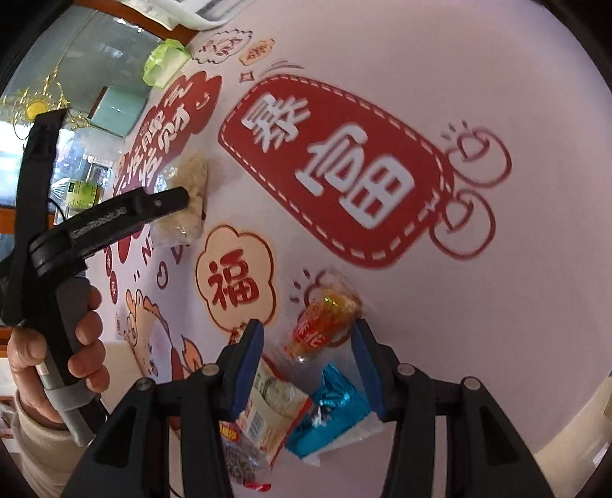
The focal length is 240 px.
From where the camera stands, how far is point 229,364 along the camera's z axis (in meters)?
0.083

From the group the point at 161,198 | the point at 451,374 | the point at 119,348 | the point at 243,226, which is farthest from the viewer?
the point at 119,348

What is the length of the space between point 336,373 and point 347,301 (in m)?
0.041

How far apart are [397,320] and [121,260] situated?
0.401m

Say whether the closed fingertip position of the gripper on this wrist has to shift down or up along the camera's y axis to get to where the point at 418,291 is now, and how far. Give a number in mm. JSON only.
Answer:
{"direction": "up", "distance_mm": 22}

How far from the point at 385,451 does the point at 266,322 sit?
0.122 meters

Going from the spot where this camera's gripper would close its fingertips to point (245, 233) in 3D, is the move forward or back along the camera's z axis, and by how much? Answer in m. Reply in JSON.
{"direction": "forward", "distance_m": 0.037}

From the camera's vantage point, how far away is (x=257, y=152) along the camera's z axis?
16.8 cm

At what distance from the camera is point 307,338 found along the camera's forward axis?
0.379 feet

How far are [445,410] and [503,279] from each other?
75mm

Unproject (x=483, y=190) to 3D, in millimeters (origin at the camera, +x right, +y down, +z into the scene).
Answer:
(96, -40, 96)

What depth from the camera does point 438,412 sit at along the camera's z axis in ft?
0.202

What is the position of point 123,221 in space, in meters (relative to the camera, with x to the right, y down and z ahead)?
(-0.099, -0.023, 0.096)

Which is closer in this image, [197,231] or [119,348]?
[197,231]

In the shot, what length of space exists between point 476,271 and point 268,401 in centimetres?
13.5

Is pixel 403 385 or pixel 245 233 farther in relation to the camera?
pixel 245 233

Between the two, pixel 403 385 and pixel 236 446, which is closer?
pixel 403 385

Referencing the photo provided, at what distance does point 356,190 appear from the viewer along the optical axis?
13.1 centimetres

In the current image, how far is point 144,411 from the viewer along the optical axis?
0.050 meters

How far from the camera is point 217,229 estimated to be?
0.595 feet

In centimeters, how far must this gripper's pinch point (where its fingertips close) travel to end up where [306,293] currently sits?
2.2

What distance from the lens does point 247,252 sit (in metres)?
0.164

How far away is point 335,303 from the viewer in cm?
11.5

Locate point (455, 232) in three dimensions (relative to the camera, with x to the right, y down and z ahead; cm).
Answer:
(7.8, -1.7, 10.4)

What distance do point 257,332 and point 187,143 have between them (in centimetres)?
23.7

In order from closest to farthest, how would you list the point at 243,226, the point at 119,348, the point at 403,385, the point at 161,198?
the point at 403,385 < the point at 161,198 < the point at 243,226 < the point at 119,348

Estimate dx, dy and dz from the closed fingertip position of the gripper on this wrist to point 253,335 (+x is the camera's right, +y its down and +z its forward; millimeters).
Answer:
(-26, -3, -25)
